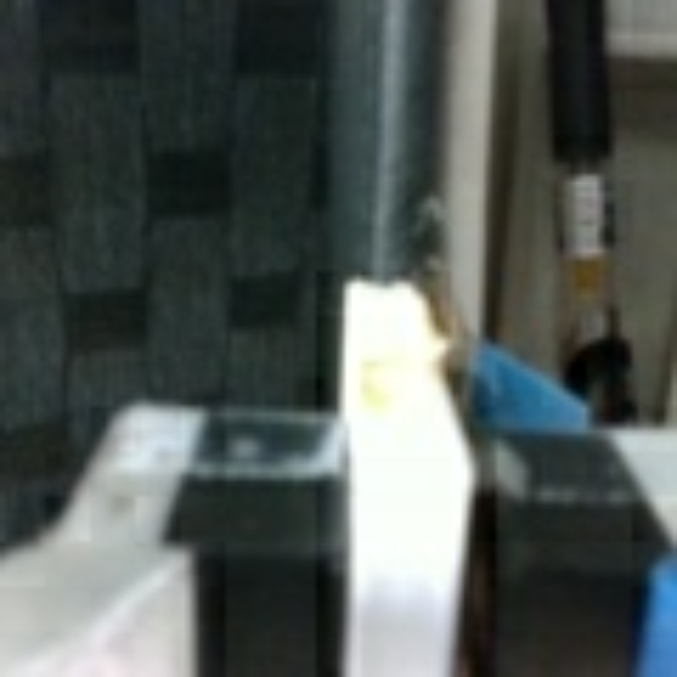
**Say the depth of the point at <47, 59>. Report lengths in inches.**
12.7 inches.

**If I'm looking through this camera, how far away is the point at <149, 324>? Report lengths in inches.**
15.3 inches.

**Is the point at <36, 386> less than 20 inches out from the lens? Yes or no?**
Yes.

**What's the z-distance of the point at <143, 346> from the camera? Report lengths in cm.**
39.3 centimetres.

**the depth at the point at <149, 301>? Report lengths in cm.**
38.4 centimetres.

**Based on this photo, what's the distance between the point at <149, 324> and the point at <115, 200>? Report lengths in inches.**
2.3 inches.

